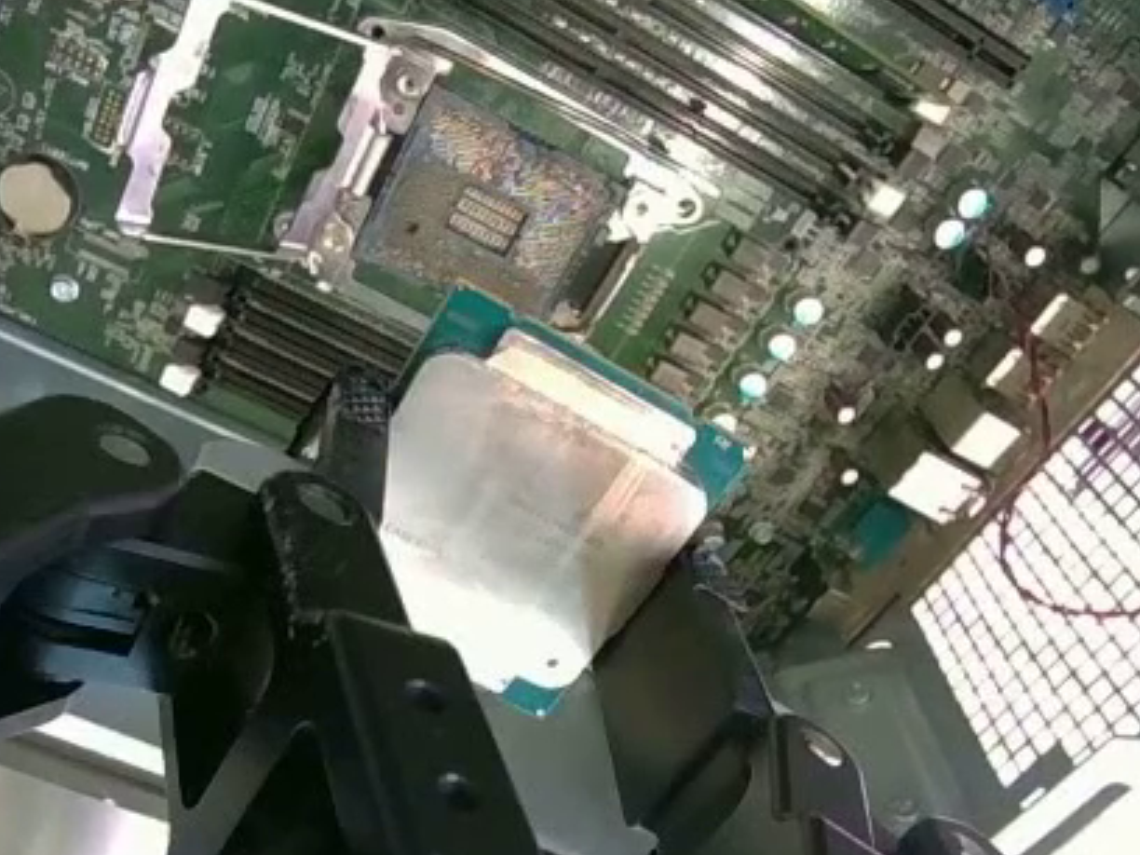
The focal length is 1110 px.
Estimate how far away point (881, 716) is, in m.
0.308
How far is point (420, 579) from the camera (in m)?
0.149
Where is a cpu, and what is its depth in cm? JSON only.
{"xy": [529, 481], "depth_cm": 14.5}
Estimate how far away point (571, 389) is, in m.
0.143
